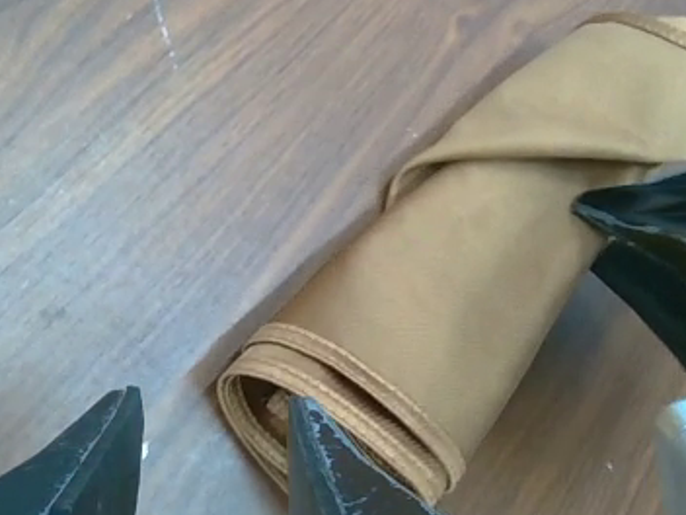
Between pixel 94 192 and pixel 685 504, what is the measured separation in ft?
0.647

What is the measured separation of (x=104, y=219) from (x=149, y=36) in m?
0.074

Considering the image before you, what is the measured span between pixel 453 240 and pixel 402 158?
5.2 centimetres

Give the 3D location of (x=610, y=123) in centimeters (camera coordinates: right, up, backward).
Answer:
(10.9, 5.5, -32.9)

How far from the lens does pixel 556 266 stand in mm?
306

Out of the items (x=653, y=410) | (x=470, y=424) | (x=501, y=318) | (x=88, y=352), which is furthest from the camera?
(x=653, y=410)

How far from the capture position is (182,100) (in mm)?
279

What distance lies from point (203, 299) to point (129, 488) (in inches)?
5.66

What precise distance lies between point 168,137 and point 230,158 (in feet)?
0.081

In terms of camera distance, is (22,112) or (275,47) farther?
(275,47)

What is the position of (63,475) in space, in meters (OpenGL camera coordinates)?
(-0.036, -0.028, -0.094)

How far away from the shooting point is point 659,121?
336 mm

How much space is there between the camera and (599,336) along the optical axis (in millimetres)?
358

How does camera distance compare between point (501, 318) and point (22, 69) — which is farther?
point (501, 318)

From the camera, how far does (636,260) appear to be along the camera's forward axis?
1.037 ft

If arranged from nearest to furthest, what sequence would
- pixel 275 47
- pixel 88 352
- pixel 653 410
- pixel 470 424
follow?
pixel 88 352 < pixel 470 424 < pixel 275 47 < pixel 653 410

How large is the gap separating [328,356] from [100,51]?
13.6 cm

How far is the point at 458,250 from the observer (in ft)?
0.948

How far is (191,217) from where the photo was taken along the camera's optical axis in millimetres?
270

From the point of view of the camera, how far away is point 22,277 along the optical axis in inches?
9.27

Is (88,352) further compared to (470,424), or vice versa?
(470,424)

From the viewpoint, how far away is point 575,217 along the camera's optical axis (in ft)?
1.046

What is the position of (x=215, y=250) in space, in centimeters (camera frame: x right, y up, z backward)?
(-4.7, 0.2, -27.2)
